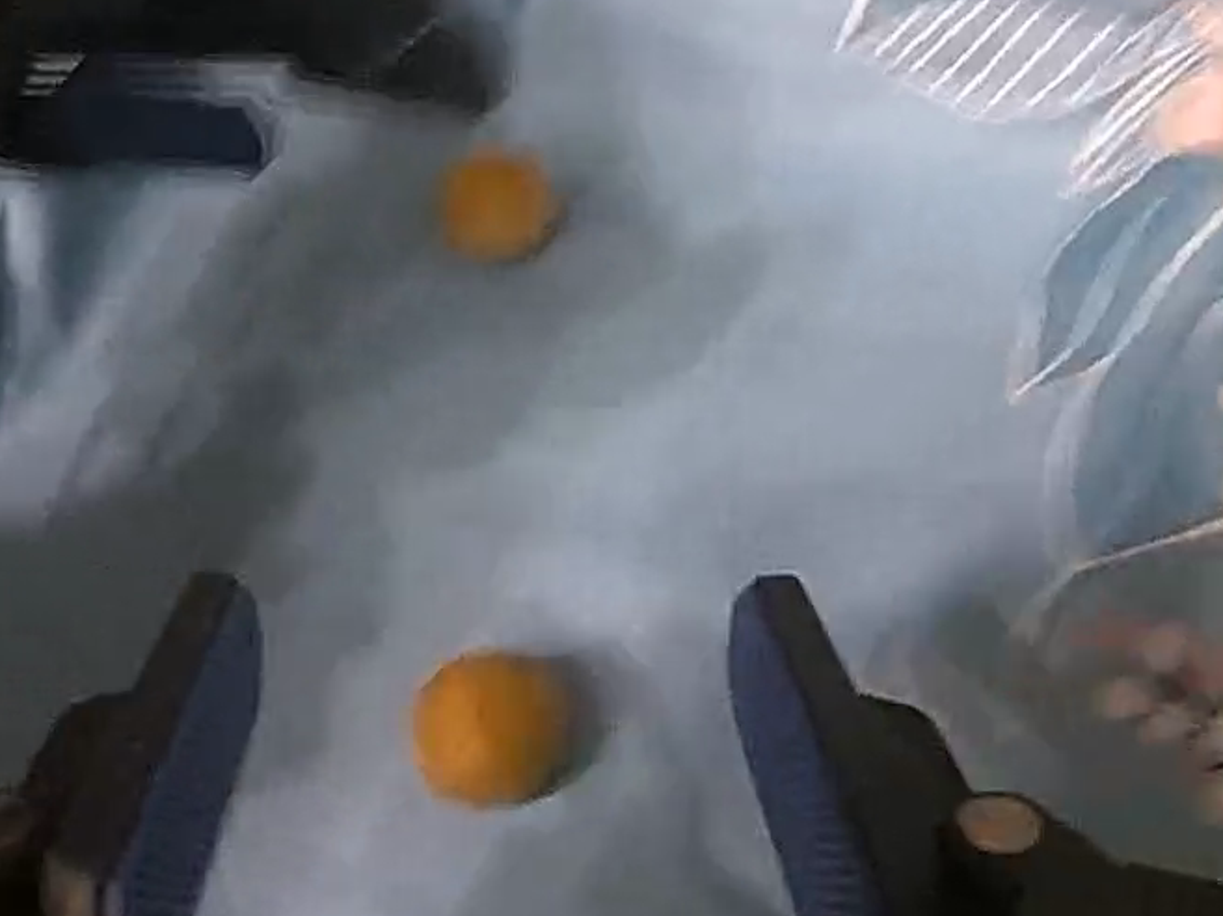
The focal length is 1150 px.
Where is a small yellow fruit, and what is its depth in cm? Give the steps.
Pixel: (486, 723)
Edges: (414, 729), (572, 729)
Apparent size = 572 - 414 = 158 px
Actual size ≈ 2.6 cm
Depth = focal length · actual size / apparent size = 1150 · 2.6 / 158 = 18.9 cm
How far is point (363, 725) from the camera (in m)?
0.19
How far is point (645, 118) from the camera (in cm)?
27.9
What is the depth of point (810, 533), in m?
0.20
